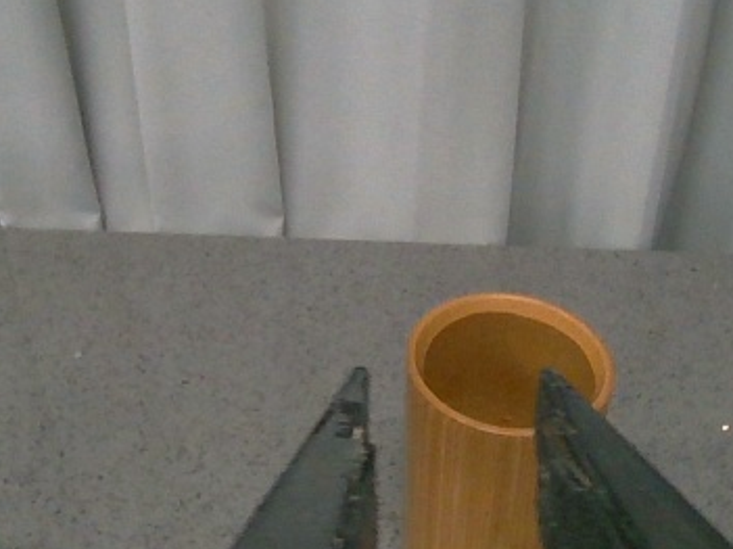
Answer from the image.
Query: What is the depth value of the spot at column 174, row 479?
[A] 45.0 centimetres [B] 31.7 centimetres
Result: A
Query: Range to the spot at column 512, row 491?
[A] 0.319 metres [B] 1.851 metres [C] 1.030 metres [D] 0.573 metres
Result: A
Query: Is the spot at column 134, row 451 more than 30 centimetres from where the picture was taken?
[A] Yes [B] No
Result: A
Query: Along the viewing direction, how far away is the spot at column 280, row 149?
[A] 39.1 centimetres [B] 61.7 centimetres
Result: B
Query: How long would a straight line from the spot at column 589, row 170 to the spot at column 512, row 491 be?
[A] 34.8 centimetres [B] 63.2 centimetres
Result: A
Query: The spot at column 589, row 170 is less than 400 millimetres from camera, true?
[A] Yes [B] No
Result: B
